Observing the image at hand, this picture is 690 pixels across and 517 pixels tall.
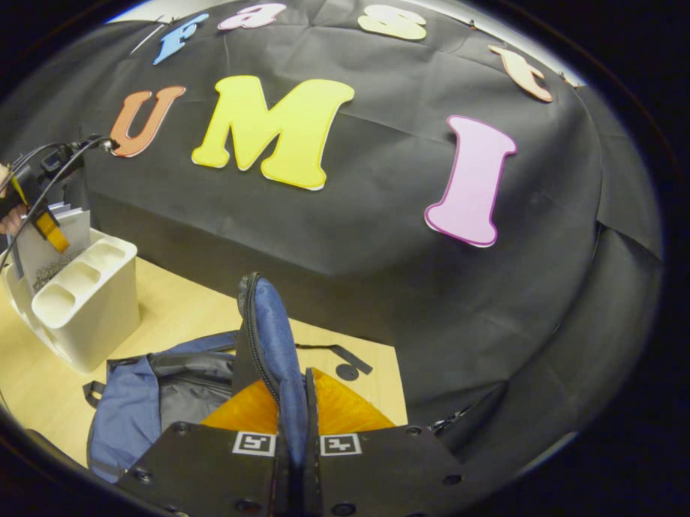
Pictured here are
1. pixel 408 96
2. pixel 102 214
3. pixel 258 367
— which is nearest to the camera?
pixel 258 367

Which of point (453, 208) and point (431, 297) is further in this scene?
point (431, 297)

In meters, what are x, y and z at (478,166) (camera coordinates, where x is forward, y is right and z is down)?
(0.396, 0.279, -0.205)

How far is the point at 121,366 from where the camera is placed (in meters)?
0.220

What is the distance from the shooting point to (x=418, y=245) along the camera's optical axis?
19.04 inches

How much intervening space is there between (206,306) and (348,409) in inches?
21.58

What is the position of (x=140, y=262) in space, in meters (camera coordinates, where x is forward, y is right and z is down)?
(0.541, -0.623, 0.009)

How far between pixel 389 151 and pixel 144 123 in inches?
27.95

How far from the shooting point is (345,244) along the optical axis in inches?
19.89

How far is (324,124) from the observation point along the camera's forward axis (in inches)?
17.21

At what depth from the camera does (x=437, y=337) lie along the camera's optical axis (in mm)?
584

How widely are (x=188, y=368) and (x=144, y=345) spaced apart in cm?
14.5

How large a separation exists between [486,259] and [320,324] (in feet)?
1.499

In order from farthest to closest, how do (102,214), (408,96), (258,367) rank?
1. (102,214)
2. (408,96)
3. (258,367)

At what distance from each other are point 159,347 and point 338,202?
50.3 cm

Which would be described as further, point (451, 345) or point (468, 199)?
point (451, 345)

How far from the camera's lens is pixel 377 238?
493 mm

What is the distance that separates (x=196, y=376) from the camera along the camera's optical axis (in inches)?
11.63

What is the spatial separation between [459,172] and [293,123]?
365 millimetres

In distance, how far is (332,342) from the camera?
1.912 ft

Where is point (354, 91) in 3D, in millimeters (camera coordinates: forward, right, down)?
(406, 43, -417)

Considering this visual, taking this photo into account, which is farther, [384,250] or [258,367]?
[384,250]

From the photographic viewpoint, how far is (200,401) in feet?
0.891
